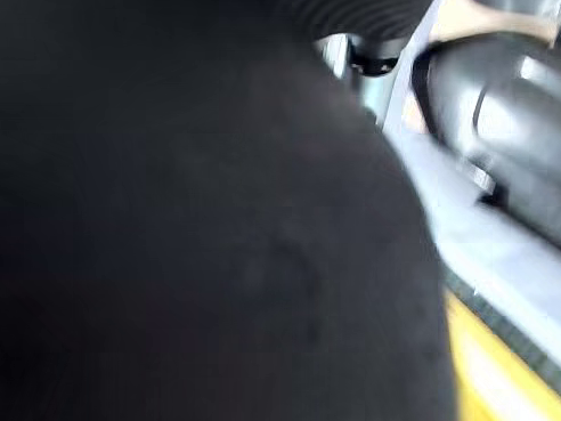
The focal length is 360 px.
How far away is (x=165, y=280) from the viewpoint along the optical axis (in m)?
0.04

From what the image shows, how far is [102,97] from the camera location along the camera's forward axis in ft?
0.15

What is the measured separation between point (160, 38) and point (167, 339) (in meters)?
0.04

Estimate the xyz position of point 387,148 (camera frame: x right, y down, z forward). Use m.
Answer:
(0.020, -0.012, 0.068)

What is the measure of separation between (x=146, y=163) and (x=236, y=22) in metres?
0.03

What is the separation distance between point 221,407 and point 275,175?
0.03m

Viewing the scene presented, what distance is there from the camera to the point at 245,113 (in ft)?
0.17

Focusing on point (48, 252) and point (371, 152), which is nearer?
point (48, 252)

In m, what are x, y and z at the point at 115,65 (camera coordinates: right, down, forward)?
(-0.021, -0.019, 0.046)

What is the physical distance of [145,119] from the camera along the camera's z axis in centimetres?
4.7

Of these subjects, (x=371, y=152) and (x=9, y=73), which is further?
(x=371, y=152)

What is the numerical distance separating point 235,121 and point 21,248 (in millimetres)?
30

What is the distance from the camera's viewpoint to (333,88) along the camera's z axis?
0.07 metres

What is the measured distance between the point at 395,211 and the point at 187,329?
4.0cm

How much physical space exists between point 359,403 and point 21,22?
2.61 inches

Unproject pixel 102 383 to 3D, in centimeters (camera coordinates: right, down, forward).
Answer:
(-1.9, 1.9, 3.9)

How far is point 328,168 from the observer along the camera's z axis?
0.06 meters

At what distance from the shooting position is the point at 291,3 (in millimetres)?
72

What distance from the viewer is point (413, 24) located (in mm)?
85

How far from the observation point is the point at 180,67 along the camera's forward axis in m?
0.05
